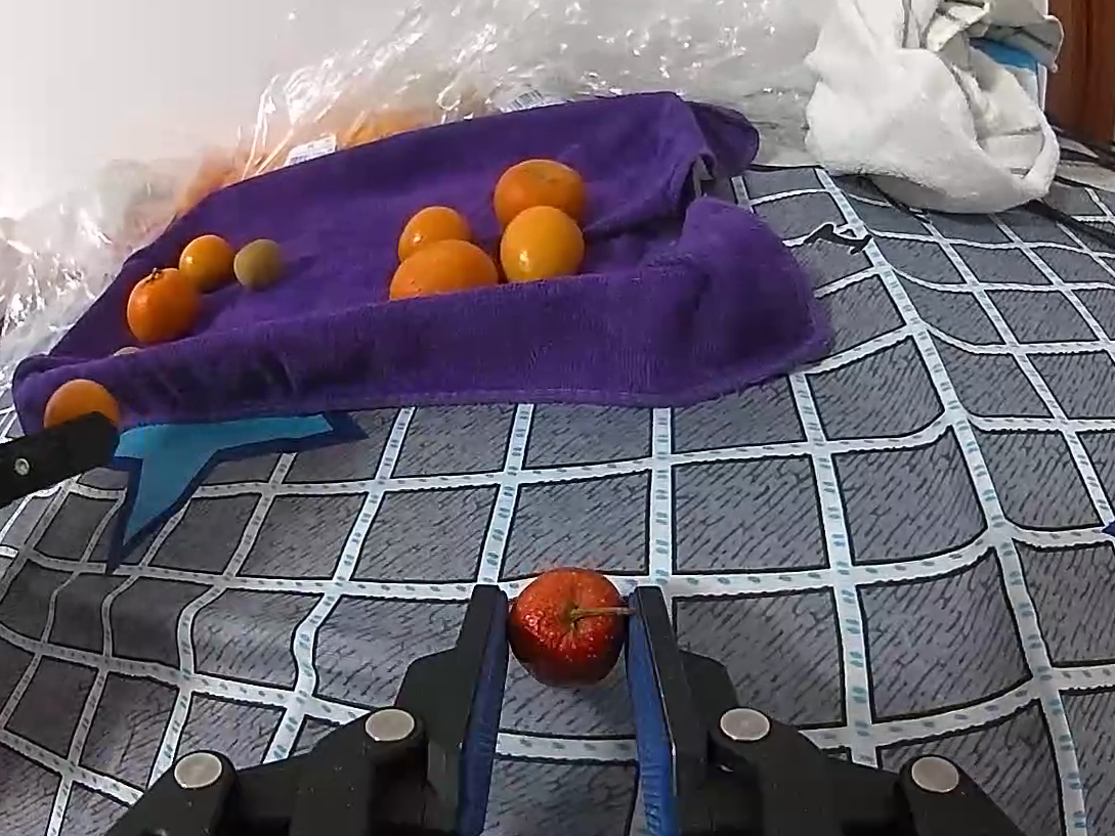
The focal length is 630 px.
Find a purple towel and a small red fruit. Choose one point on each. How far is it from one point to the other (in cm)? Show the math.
Purple towel: pixel (687, 304), depth ≈ 17.3 cm
Small red fruit: pixel (567, 618), depth ≈ 11.0 cm
Difference across the image ≈ 7.8 cm
Depth difference = 17.3 − 11.0 = 6.3 cm
Straight-line distance = √(difference across the image² + depth difference²) = √(7.8² + 6.3²) = 10.0 cm
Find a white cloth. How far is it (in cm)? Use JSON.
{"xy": [909, 105], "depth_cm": 21.2}
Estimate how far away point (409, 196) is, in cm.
34.3
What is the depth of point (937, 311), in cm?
18.6
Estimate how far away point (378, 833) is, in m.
0.062
